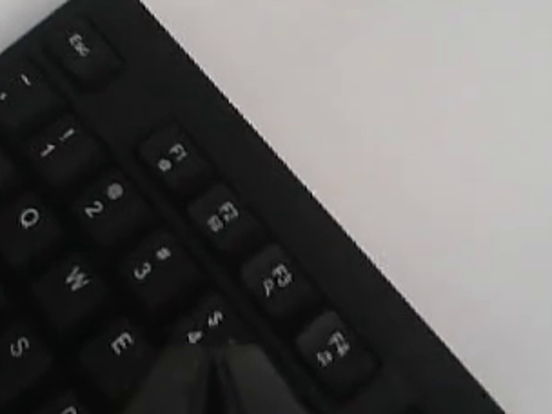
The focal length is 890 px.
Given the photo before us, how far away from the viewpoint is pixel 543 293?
0.721 ft

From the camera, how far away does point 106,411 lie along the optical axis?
19.4 cm

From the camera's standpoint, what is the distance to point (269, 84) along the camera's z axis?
237 millimetres

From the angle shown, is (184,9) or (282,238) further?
(184,9)

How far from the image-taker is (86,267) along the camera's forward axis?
0.670ft

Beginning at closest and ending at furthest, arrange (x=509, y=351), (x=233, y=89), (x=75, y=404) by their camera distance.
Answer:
(x=75, y=404), (x=509, y=351), (x=233, y=89)

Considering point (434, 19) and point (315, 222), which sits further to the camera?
point (434, 19)

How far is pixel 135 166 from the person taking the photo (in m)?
0.21

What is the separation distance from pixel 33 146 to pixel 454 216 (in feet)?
0.34

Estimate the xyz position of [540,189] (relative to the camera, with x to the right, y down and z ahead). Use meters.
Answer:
(0.064, -0.004, 0.227)

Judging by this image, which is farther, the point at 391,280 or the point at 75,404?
the point at 391,280

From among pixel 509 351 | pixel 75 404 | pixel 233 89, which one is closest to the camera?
pixel 75 404

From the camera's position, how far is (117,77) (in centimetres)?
22.0

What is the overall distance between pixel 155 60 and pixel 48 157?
0.04m

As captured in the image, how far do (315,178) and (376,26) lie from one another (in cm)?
4.6

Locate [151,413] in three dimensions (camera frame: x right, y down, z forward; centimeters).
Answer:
(-1.3, 2.2, 9.4)

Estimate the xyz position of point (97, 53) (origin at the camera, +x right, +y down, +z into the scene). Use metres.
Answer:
(-0.045, -0.038, 0.220)

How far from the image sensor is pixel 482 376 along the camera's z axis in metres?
0.21

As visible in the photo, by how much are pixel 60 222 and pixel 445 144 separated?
0.10 m

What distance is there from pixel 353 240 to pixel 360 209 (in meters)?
0.02

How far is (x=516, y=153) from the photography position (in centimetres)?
23.0

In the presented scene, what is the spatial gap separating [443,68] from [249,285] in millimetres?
81

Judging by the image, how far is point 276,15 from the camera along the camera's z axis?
243 millimetres
